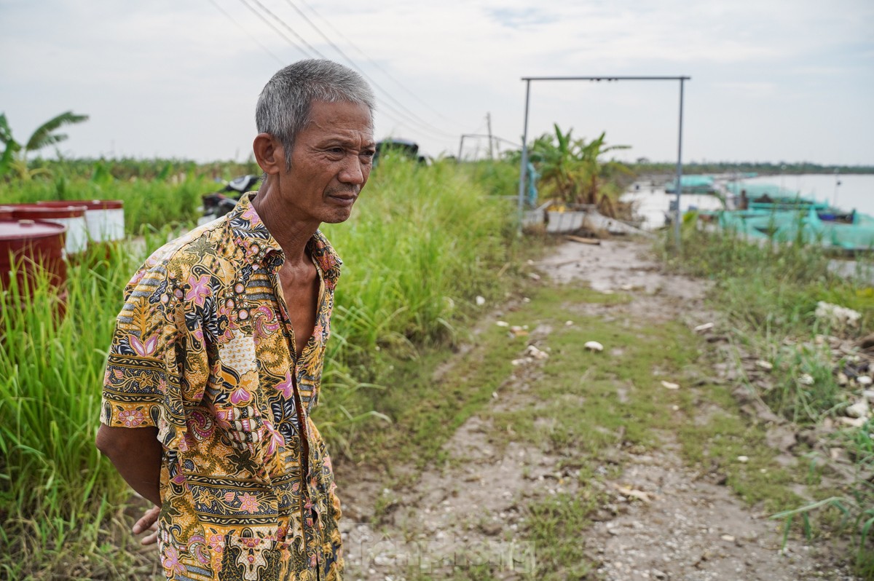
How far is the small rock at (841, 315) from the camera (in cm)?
552.7
